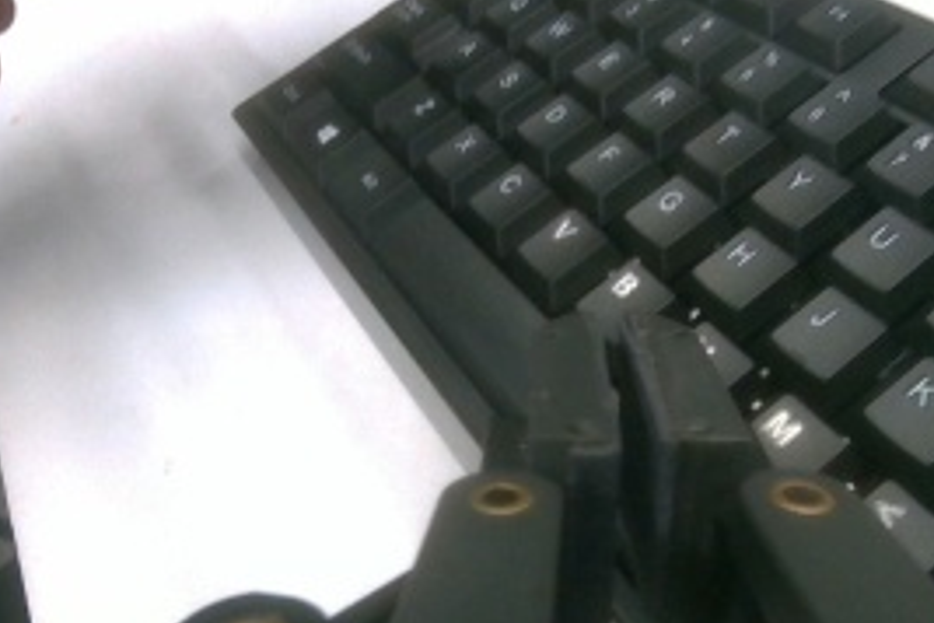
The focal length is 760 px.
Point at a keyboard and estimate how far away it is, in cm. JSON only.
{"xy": [638, 124], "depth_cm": 15.9}
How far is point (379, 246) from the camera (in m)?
0.161
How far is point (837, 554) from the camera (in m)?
0.061
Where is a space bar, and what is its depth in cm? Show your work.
Location: (484, 320)
Opposite edges: (433, 331), (502, 273)
Apparent span = √((502 − 433)² + (331 − 273)²) = 90 px
Real span ≈ 1.8 cm
Distance = focal length × real span / apparent span = 760 × 1.8 / 90 = 15.2 cm
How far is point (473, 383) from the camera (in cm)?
13.8
